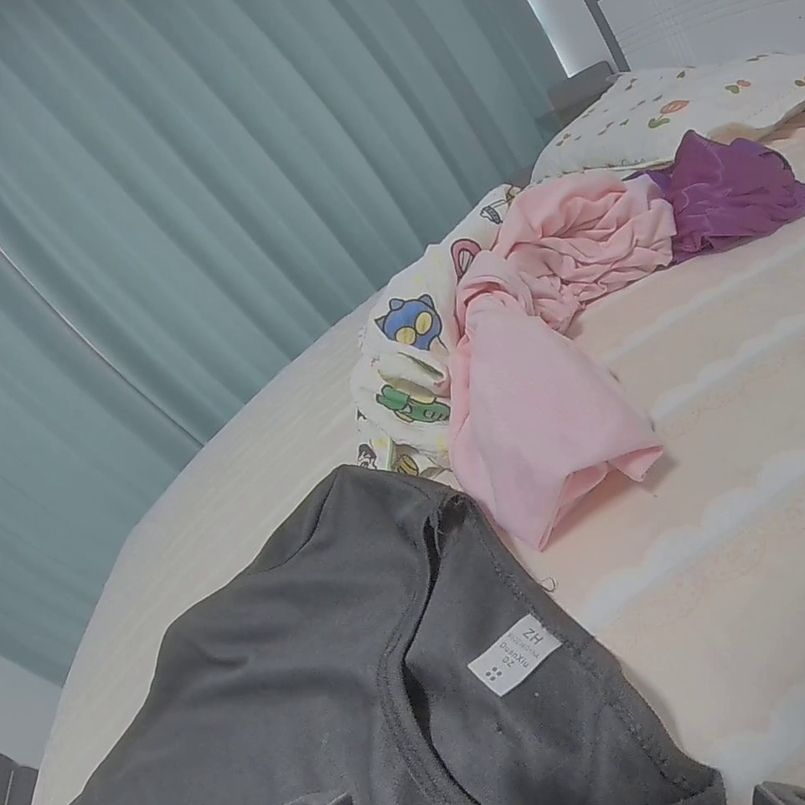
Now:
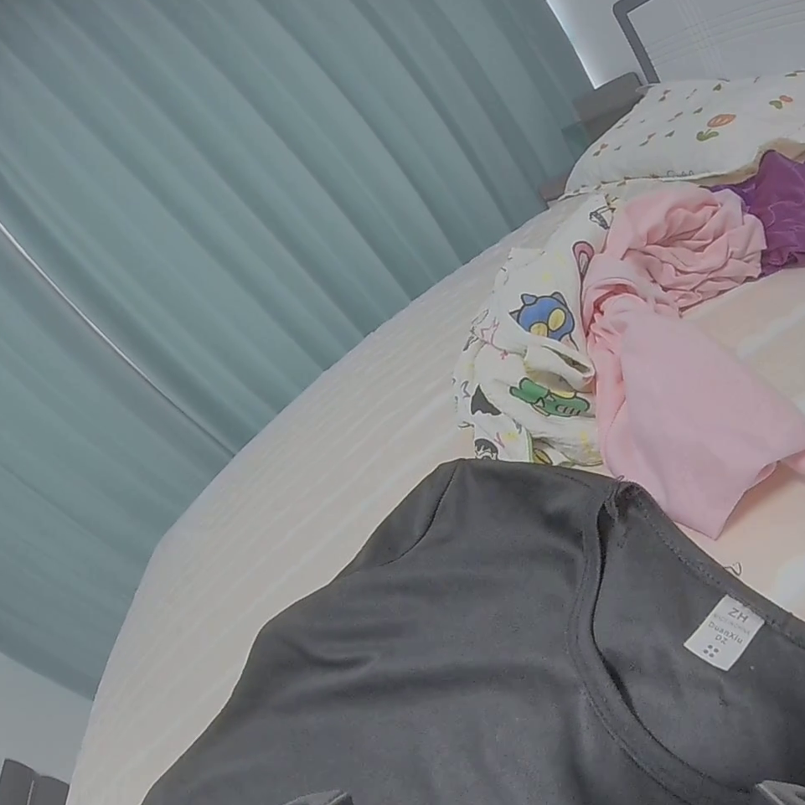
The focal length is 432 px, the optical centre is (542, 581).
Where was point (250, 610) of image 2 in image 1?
[183, 607]
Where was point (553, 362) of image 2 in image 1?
[407, 368]
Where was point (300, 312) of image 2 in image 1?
[268, 306]
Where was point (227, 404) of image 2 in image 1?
[198, 397]
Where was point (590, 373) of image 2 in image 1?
[443, 378]
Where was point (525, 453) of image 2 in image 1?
[388, 460]
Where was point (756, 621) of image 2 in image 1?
[551, 644]
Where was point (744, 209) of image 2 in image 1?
[653, 194]
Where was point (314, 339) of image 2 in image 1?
[284, 333]
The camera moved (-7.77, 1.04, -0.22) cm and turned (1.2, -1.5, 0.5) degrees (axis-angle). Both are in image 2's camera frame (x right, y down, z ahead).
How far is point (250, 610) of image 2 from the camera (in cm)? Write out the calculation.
In image 1: (183, 607)
Lens distortion: too large to triangulate
Depth ≈ 40.5 cm
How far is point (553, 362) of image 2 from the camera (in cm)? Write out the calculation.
In image 1: (407, 368)
Lens distortion: too large to triangulate
Depth ≈ 22.8 cm
